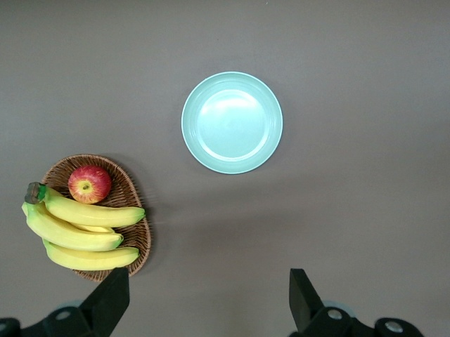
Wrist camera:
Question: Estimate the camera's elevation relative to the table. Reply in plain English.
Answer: The lens's height over the table is 562 mm.

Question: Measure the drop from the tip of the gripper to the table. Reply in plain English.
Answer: The tool tip's height over the table is 408 mm.

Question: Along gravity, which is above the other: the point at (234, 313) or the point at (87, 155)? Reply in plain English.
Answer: The one that's higher is the point at (87, 155).

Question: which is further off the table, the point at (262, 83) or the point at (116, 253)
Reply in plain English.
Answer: Of the point at (262, 83) and the point at (116, 253), the point at (116, 253) is higher.

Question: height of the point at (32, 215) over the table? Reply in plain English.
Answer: Relative to the table, the height of the point at (32, 215) is 104 mm.

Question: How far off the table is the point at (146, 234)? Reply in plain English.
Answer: Measured up from the table, the point at (146, 234) is at 24 mm.

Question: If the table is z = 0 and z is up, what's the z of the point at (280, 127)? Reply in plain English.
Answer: The point at (280, 127) is 20 mm above the table.

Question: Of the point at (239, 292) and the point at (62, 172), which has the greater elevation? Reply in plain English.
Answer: Of the point at (239, 292) and the point at (62, 172), the point at (62, 172) is higher.

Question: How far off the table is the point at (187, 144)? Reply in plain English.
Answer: Relative to the table, the height of the point at (187, 144) is 23 mm.

